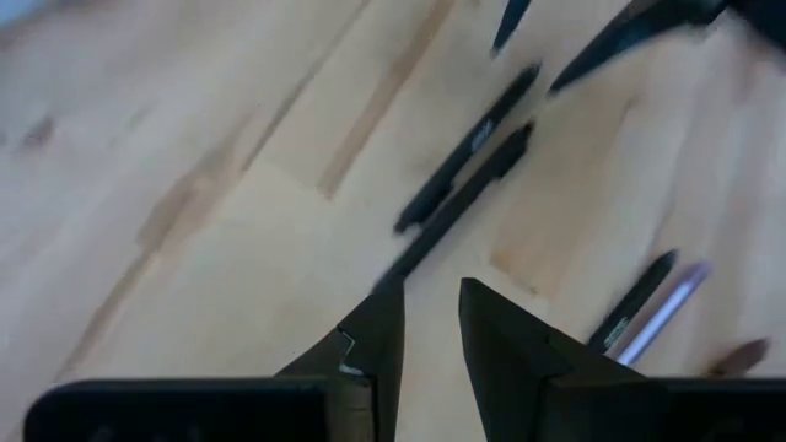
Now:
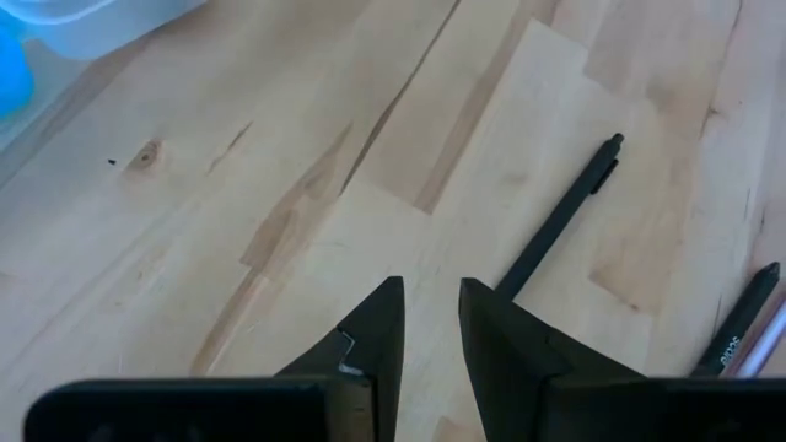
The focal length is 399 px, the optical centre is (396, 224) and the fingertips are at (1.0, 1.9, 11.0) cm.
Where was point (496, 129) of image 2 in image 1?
[405, 115]
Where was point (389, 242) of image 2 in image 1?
[288, 223]
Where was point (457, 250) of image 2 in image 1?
[354, 232]
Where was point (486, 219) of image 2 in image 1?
[387, 202]
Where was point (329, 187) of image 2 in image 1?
[229, 169]
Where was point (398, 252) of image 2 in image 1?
[296, 233]
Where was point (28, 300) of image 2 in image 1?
out of view
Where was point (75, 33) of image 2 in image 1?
out of view
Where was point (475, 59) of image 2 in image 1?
[392, 44]
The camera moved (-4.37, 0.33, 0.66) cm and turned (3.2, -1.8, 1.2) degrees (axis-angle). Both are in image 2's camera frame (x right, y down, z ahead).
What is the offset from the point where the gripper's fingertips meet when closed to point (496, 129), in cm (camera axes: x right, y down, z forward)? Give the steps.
In image 1: (405, 115)
Lens distortion: small
Without the rotation = (405, 115) rotated by (-3.2, 1.8, -1.2) degrees = (415, 138)
Disparity in x = 415 - 496 = -81 px
Pixels from centre = 415 - 396 = 19 px
Depth = (focal length * move right - pixels from centre * move ahead) / disparity = (399 * (-4.37) - 19 * 0.66) / (-81) = (-1743.63 - 12.54) / (-81) = -1756.17 / (-81) = 21.7 cm
Right of the camera = (x - centre x) * depth / focal length = (496 - 396) * 21.7 / 399 = 5.4 cm
Down from the camera = (y - centre y) * depth / focal length = (129 - 224) * 21.7 / 399 = -5.2 cm
Offset = (right, down, depth) - fingertips = (5.4, -5.2, 21.7) - (1.0, 1.9, 11.0) = (4.4, -7.1, 10.7) cm
Between the fingers? no
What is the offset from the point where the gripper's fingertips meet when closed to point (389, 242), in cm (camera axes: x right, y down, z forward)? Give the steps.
In image 1: (288, 223)
Lens distortion: small
Without the rotation = (288, 223) rotated by (-3.2, 1.8, -1.2) degrees = (301, 247)
Disparity in x = 301 - 389 = -88 px
Pixels from centre = 301 - 396 = -95 px
Depth = (focal length * move right - pixels from centre * move ahead) / disparity = (399 * (-4.37) - (-95) * 0.66) / (-88) = (-1743.63 - (-62.7)) / (-88) = -1680.93 / (-88) = 19.1 cm
Right of the camera = (x - centre x) * depth / focal length = (389 - 396) * 19.1 / 399 = -0.3 cm
Down from the camera = (y - centre y) * depth / focal length = (242 - 224) * 19.1 / 399 = 0.9 cm
Offset = (right, down, depth) - fingertips = (-0.3, 0.9, 19.1) - (1.0, 1.9, 11.0) = (-1.3, -1.0, 8.1) cm
Between the fingers? no
